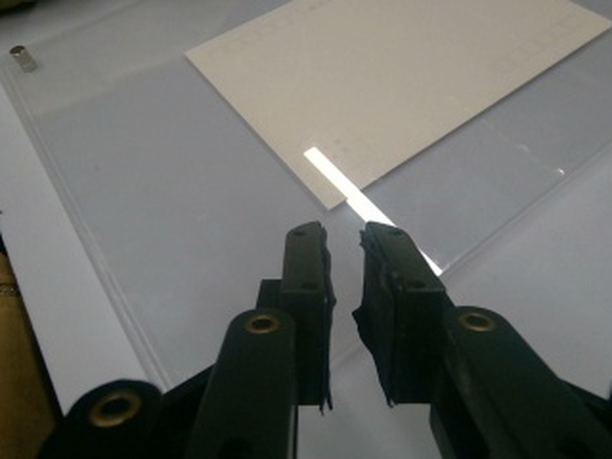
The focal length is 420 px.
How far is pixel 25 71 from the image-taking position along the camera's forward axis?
0.23 metres

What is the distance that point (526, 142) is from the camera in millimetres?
176

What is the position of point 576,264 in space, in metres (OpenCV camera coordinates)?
(0.096, 0.013, 0.147)

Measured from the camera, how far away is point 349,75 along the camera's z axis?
205mm

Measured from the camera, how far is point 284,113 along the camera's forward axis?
0.641 ft

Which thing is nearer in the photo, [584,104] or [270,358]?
[270,358]

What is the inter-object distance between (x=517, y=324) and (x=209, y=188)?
128 millimetres

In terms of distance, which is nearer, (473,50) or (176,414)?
(176,414)

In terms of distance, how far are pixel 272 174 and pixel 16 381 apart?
0.15m

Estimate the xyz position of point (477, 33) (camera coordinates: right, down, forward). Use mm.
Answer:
(89, -102, 215)

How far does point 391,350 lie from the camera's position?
7.7cm

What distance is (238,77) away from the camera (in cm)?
21.1

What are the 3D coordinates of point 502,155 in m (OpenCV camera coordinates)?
(0.082, -0.031, 0.174)

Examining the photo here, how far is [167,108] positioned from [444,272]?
0.15 metres

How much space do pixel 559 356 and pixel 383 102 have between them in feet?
0.41

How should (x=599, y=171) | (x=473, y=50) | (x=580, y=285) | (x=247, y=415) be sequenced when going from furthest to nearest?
(x=473, y=50)
(x=599, y=171)
(x=580, y=285)
(x=247, y=415)

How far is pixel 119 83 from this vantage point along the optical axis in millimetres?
217

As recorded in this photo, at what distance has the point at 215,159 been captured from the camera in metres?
0.18

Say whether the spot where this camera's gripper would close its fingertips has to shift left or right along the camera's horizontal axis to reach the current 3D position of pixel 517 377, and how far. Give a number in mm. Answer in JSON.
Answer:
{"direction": "right", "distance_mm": 20}

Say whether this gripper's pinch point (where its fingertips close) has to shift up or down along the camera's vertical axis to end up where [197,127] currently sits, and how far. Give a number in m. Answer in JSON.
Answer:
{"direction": "up", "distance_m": 0.057}

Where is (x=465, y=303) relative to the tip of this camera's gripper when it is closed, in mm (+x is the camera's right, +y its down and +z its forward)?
(46, 17, 30)

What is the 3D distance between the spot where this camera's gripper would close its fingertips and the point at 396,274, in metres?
0.03

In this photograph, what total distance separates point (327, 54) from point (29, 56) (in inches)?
6.74

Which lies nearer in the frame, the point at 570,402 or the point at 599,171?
the point at 570,402

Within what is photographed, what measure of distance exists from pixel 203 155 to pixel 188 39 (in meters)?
0.09

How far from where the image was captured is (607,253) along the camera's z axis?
5.83 inches

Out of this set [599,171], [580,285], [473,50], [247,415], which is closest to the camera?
[247,415]
